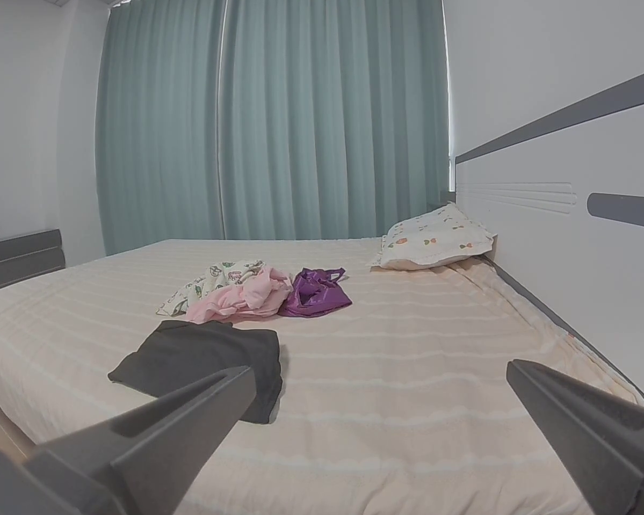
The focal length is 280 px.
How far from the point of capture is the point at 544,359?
369mm

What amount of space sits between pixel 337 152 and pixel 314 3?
3.929 ft

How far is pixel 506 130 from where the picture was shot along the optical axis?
67.8 cm

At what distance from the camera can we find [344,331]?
1.947 ft

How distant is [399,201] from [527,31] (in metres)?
1.44

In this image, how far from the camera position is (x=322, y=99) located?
5.867 ft

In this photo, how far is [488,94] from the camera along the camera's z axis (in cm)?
80.9

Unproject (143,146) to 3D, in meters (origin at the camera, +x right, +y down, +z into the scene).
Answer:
(-1.655, -0.948, 2.244)

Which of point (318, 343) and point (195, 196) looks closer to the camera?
point (318, 343)

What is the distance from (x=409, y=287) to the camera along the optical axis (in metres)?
0.79

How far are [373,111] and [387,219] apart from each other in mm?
767

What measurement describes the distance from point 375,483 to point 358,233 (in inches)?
70.46

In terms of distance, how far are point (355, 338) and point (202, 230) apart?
2.05 m

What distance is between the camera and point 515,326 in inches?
19.42

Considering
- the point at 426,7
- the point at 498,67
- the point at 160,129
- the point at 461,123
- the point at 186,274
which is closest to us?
the point at 498,67

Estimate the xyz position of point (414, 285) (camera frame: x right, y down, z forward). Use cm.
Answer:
(27.6, 8.9, 80.8)

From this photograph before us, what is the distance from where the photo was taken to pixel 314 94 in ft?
5.88

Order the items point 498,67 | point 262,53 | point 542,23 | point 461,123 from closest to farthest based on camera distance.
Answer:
point 542,23, point 498,67, point 461,123, point 262,53

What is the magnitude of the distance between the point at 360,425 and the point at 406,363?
15.5 cm

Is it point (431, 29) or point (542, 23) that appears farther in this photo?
point (431, 29)

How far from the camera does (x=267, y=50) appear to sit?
178.4 centimetres

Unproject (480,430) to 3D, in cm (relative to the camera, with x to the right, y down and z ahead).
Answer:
(18.6, 22.1, 28.1)
